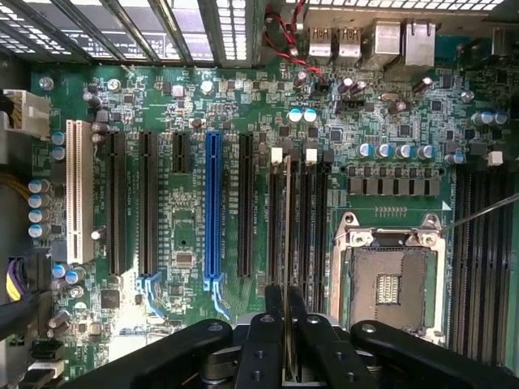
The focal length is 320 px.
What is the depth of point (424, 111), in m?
0.208
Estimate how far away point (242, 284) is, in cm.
20.9
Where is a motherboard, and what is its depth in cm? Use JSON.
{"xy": [195, 267], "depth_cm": 20.8}
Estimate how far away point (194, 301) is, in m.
0.208
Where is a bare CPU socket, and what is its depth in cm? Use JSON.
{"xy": [389, 280], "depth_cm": 21.1}
